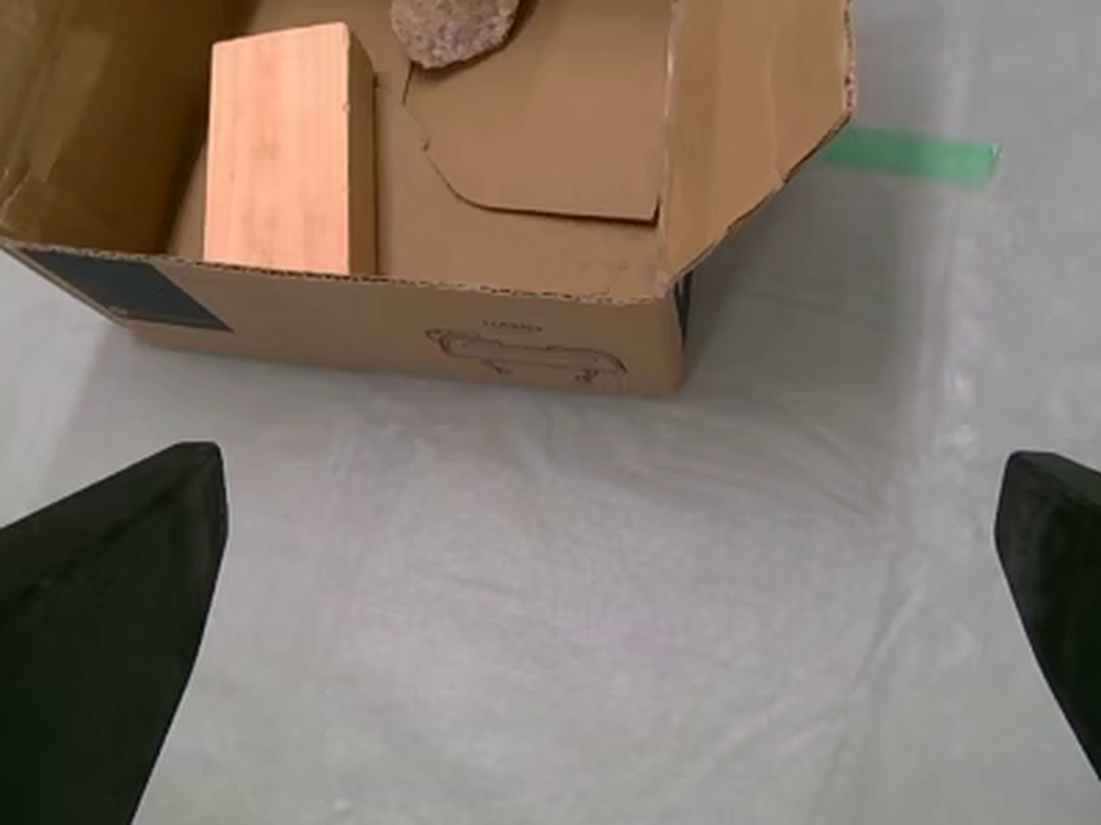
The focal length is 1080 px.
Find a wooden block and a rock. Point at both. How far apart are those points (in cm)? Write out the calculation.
Wooden block: at (291, 92), depth ~ 42.3 cm
Rock: at (456, 9), depth ~ 44.9 cm
Gap in the image plane ~ 7.5 cm
Depth gap = 44.9 - 42.3 = 2.6 cm
Straight-line distance = sqrt(gap in the image plane**2 + depth gap**2) = sqrt(7.5**2 + 2.6**2) = 7.9 cm
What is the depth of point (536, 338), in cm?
34.4
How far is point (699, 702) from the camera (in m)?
0.352
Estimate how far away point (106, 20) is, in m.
0.413
